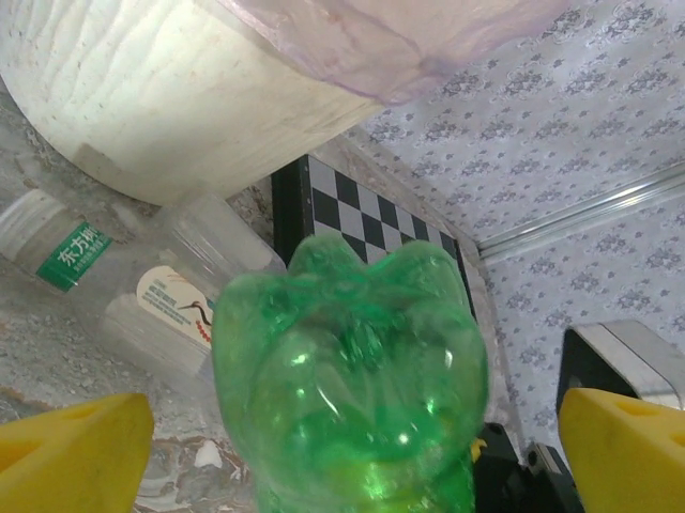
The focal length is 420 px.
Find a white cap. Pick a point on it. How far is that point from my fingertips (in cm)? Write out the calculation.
Where the fingertips would meet: pixel (353, 414), depth ≈ 9.3 cm
White cap: pixel (36, 207), depth ≈ 22.3 cm
Forward = object depth − fingertip depth = 22.3 − 9.3 = 13.0 cm
Right of the fingertips ≈ -16.8 cm
Down from the fingertips ≈ -6.2 cm
Distance = √(forward² + right² + down²) = √(13.0² + (-16.8)² + (-6.2)²) = 22.1 cm
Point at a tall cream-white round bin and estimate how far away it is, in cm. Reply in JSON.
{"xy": [163, 96], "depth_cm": 23.1}
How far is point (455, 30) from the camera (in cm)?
19.5
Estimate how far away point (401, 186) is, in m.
0.709
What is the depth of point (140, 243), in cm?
29.7
